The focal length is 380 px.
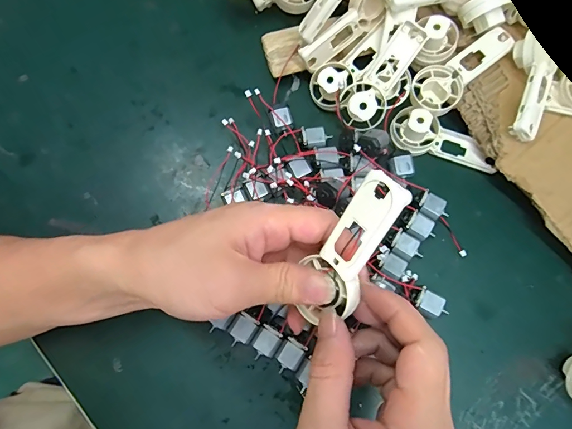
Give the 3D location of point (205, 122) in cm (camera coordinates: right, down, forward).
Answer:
(-7.2, -8.3, 34.7)

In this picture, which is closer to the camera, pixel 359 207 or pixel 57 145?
pixel 359 207

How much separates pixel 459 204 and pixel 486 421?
0.532ft

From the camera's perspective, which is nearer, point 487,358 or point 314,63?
point 487,358

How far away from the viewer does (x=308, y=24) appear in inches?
12.30

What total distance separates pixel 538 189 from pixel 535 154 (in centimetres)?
2.9

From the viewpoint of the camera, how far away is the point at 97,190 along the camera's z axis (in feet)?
1.09

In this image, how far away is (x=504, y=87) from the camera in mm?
316

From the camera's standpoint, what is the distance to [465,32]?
0.33 m

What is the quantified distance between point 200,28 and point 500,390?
0.40 meters

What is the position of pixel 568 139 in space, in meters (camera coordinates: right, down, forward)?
(0.223, -0.059, 0.303)

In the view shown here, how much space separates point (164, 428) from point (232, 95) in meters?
0.28

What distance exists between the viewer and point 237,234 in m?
0.20

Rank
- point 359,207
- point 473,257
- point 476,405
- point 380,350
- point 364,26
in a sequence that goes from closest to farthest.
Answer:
point 359,207, point 380,350, point 476,405, point 473,257, point 364,26

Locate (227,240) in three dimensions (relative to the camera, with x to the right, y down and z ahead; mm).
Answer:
(-30, 13, 198)

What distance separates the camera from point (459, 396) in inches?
10.95

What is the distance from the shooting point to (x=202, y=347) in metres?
0.29

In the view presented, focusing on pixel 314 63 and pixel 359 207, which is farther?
pixel 314 63

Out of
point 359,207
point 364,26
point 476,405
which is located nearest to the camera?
point 359,207

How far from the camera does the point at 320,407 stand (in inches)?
6.88

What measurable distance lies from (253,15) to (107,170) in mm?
203

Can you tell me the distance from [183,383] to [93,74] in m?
0.29

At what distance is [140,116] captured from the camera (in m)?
0.35
